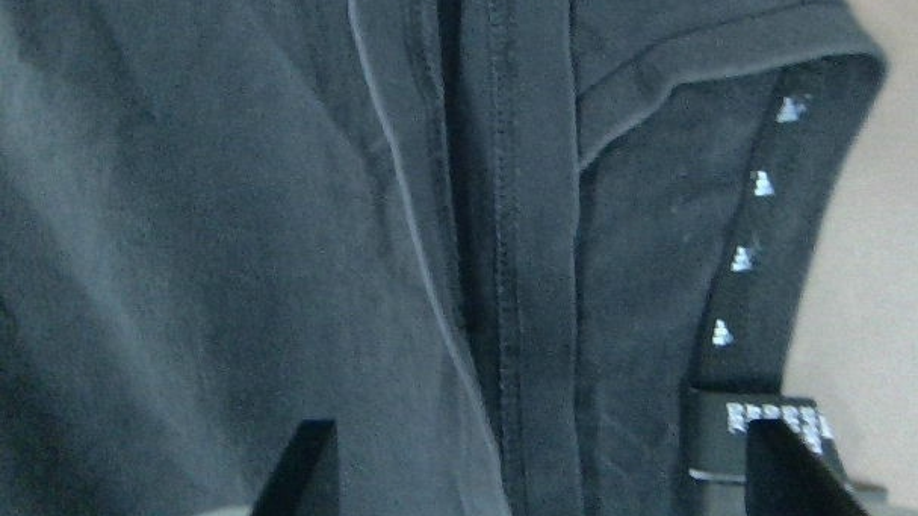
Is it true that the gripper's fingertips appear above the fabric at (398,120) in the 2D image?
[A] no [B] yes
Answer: [A] no
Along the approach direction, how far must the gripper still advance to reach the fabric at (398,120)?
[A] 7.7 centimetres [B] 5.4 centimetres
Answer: [B] 5.4 centimetres
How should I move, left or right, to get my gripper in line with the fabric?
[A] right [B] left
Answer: [B] left
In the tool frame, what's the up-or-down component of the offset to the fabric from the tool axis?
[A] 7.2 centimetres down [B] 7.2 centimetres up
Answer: [B] 7.2 centimetres up
